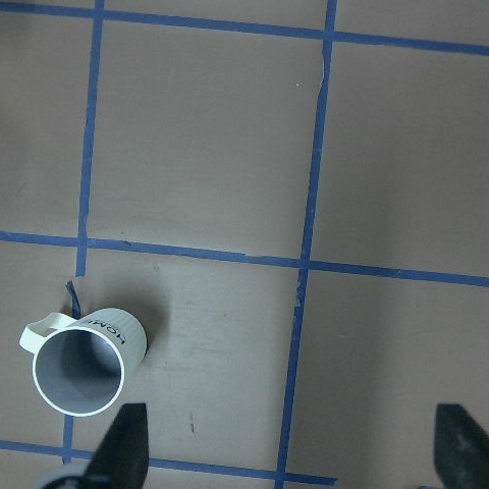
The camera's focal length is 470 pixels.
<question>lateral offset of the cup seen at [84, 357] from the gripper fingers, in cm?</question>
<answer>left 19.6</answer>
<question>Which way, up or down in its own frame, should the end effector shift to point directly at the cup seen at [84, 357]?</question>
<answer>down</answer>
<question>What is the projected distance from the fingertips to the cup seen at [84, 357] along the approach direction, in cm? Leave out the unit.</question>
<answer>34.1</answer>
